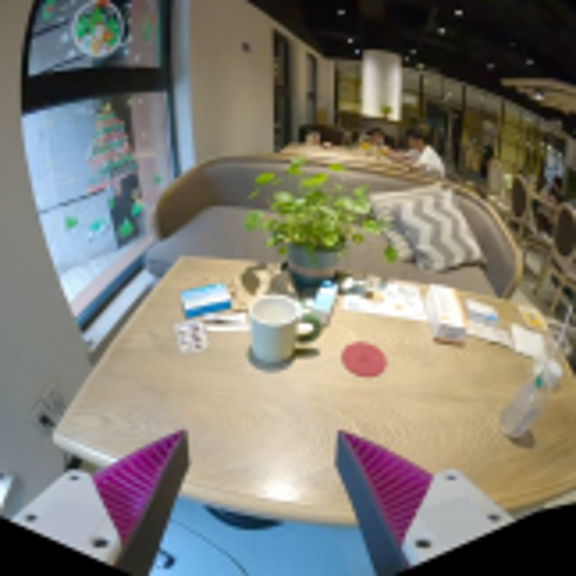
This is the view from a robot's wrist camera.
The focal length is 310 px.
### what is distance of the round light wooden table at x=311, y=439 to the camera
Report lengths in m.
0.429 m

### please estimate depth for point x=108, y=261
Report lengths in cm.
134.3 cm

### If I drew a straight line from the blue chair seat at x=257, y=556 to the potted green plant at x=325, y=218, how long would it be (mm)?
1041 mm

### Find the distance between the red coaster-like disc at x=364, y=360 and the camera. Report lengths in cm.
57.2 cm

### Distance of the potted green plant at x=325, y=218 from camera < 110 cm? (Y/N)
Y

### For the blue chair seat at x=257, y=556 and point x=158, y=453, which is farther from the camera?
the blue chair seat at x=257, y=556

